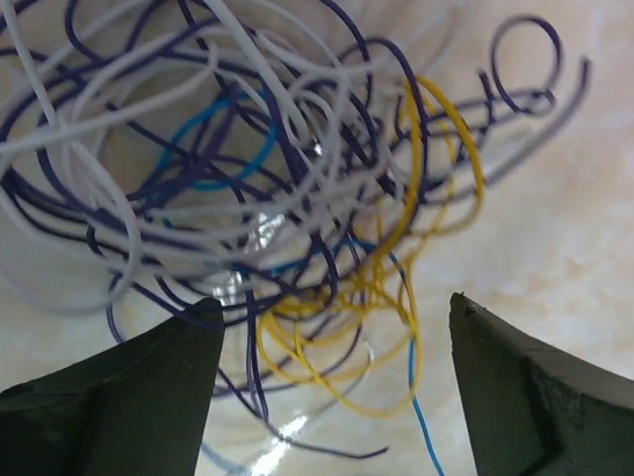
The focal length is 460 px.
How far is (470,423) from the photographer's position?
120 mm

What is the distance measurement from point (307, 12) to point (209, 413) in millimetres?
156

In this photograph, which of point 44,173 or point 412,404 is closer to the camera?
point 44,173

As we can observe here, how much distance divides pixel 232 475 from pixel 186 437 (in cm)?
11.7

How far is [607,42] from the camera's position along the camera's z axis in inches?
6.81

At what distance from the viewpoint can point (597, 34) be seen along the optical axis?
16.9 cm

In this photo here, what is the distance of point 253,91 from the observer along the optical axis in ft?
0.444

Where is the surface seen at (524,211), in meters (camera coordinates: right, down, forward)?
(0.092, -0.012, 0.199)

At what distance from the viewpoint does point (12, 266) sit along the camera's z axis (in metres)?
0.136

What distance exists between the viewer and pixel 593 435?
6.2 cm

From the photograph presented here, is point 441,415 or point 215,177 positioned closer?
point 215,177

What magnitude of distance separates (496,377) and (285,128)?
0.083 metres

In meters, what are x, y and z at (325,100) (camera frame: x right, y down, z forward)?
(0.003, -0.042, 0.139)

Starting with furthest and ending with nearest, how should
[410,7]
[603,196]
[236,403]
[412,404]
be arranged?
[412,404], [603,196], [236,403], [410,7]

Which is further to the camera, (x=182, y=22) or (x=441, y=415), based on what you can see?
(x=441, y=415)

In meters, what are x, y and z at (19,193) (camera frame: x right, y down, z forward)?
(-0.082, -0.012, 0.126)

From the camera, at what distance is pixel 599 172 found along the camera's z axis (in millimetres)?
204

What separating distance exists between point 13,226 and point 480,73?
6.20 inches

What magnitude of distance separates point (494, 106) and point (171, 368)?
143 millimetres

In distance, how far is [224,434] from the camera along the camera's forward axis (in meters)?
0.198

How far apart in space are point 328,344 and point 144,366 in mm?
112

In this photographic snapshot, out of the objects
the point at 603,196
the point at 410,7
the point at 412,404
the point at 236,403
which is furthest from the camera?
the point at 412,404

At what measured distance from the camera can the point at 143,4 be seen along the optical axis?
118 millimetres
